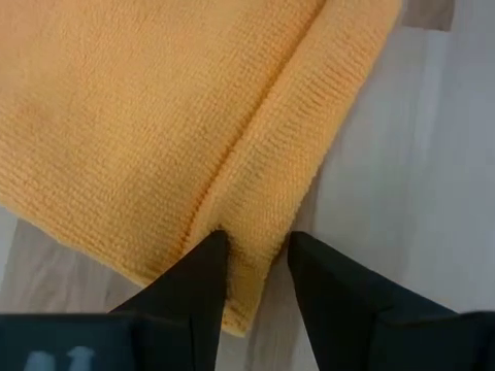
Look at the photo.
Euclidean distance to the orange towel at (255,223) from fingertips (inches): 0.4
